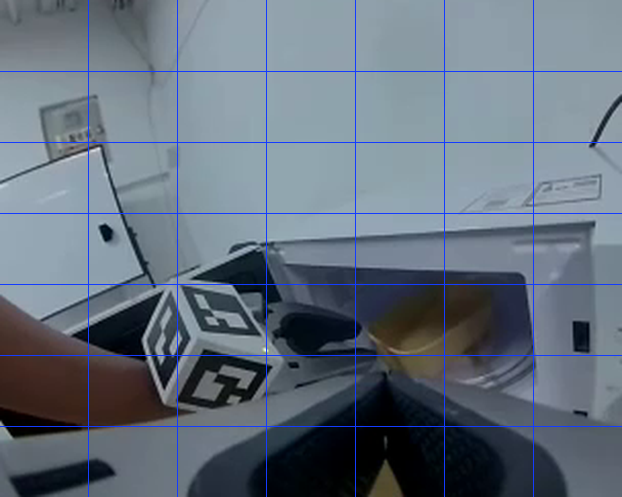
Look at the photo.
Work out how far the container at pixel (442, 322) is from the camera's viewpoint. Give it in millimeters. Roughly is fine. ~387 mm.
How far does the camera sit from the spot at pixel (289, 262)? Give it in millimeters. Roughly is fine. ~356 mm.
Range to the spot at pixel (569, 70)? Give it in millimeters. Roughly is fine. ~398 mm.
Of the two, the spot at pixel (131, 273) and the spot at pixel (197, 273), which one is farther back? The spot at pixel (131, 273).
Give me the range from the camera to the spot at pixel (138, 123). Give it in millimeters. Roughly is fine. ~2138 mm.
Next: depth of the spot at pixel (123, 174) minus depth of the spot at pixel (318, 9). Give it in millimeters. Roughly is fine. ~1317 mm.
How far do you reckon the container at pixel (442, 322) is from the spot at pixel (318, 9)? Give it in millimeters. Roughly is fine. ~949 mm.
